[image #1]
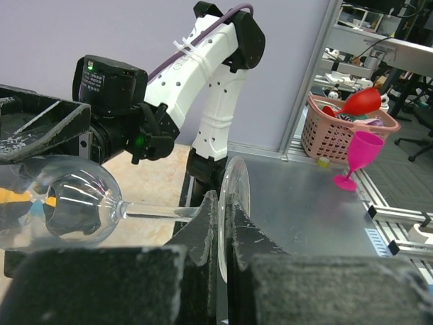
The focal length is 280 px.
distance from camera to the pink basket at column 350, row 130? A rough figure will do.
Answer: roughly 860 millimeters
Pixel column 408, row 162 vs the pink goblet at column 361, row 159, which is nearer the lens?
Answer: the pink goblet at column 361, row 159
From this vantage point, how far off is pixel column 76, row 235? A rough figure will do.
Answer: roughly 176 millimeters
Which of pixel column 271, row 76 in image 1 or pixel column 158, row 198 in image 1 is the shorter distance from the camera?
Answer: pixel column 158, row 198 in image 1
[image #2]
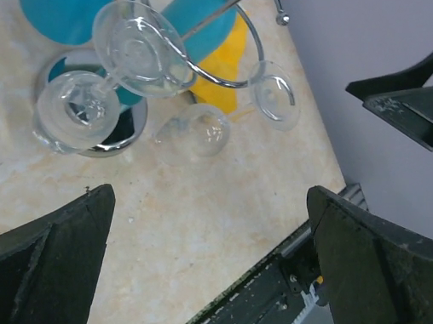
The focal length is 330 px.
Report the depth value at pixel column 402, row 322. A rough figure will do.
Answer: roughly 78 millimeters
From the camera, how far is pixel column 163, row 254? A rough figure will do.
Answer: roughly 464 millimeters
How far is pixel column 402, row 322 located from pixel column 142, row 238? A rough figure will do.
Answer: roughly 402 millimeters
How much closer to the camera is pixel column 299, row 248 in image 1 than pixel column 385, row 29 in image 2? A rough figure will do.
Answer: 130 millimeters
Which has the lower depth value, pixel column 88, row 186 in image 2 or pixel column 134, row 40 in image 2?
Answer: pixel column 134, row 40 in image 2
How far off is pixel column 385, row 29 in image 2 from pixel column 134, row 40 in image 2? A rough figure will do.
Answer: roughly 724 millimeters
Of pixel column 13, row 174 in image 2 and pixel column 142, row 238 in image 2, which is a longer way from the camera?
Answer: pixel column 142, row 238 in image 2
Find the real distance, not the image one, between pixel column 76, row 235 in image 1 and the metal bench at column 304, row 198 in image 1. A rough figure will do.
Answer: roughly 689 millimeters
